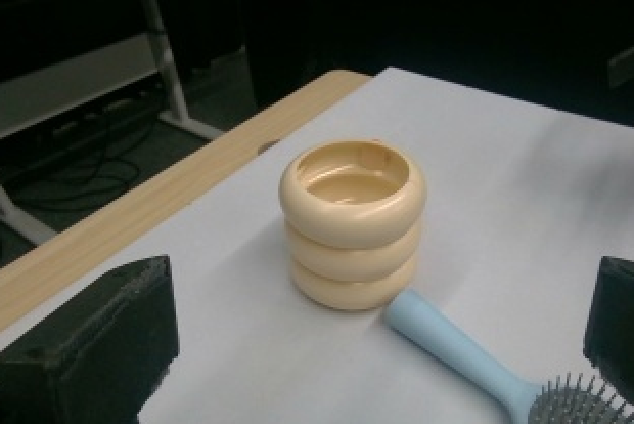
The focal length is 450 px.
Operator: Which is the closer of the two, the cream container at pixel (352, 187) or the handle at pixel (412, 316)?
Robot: The handle.
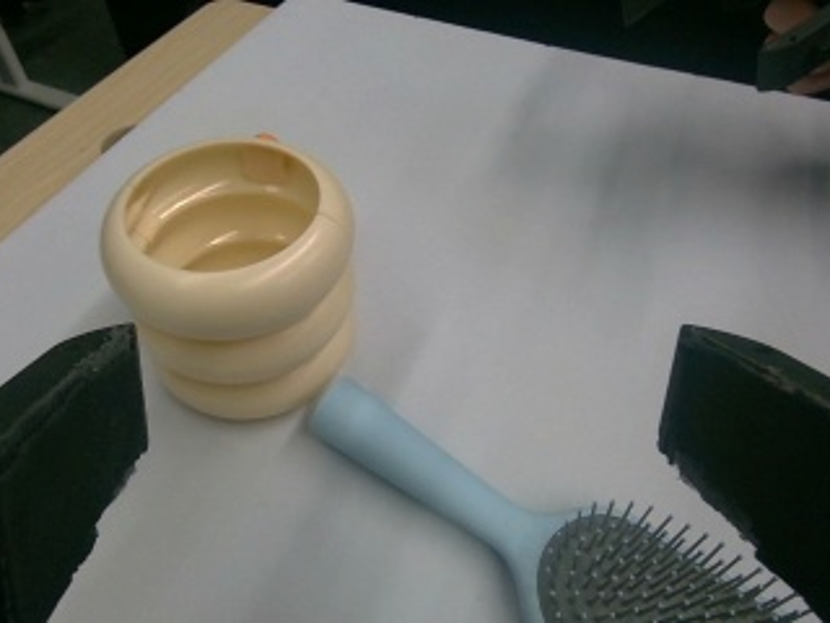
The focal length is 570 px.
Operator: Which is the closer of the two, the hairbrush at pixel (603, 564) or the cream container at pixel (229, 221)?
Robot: The hairbrush.
